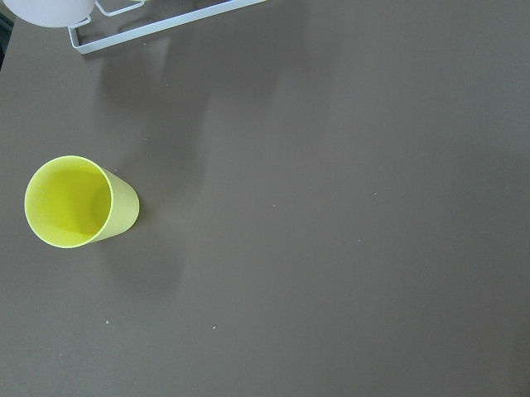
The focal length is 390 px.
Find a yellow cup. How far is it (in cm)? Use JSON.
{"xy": [79, 200], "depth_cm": 37.5}
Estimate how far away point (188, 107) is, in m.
0.398
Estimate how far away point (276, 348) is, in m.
0.372
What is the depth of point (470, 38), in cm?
38.5
